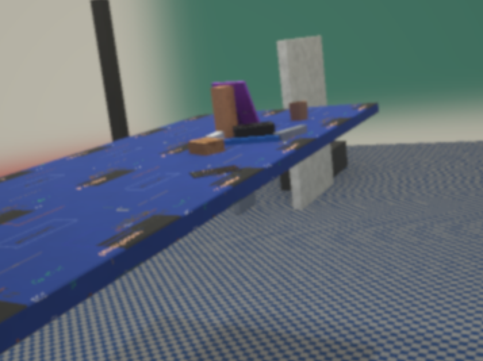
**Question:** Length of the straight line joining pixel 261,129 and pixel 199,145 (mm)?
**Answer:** 172

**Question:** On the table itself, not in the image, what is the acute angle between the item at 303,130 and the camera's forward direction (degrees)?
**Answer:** 43

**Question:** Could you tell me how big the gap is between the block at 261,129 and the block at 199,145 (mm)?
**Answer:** 72

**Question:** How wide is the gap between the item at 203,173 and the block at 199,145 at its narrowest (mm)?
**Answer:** 142

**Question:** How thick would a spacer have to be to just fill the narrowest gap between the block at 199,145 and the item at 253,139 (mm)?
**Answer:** 39

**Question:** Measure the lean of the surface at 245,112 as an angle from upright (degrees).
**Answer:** 17

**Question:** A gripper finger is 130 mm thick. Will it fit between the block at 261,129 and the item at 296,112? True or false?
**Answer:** true

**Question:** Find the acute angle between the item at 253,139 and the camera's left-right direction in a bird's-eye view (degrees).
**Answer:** 14

